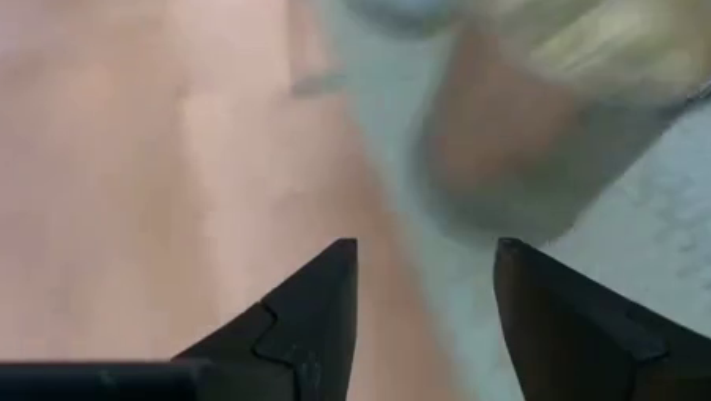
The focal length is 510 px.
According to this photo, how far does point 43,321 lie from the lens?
294 mm

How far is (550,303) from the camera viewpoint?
3.08 inches

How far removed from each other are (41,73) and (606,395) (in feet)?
1.370

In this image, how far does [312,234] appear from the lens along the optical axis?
1.072 feet

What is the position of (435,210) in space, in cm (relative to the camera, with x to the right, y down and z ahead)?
(3.0, 0.4, 18.9)

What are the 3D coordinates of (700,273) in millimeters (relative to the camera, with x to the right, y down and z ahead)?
(127, 27, 184)

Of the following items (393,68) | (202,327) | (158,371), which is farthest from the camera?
(202,327)

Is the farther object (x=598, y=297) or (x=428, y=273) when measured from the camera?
(x=428, y=273)

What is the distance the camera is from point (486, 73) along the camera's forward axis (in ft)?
0.487

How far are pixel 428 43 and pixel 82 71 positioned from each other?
0.275 m

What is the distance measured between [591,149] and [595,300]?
83mm

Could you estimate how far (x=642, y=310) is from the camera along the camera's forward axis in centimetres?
7.2

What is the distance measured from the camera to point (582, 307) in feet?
0.238

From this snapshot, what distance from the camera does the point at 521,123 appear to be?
5.80 inches

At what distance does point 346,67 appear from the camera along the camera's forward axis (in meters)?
0.219

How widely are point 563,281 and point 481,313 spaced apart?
3.68 inches

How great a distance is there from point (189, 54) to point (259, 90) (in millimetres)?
64

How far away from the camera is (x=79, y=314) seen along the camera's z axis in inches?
11.66

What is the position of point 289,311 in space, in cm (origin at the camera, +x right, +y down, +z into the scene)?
(-0.9, 1.6, 7.3)

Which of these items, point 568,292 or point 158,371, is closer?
point 158,371

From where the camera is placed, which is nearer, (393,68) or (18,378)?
(18,378)

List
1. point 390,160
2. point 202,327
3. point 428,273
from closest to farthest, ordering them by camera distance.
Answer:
1. point 428,273
2. point 390,160
3. point 202,327

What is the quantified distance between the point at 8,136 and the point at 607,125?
0.367 meters
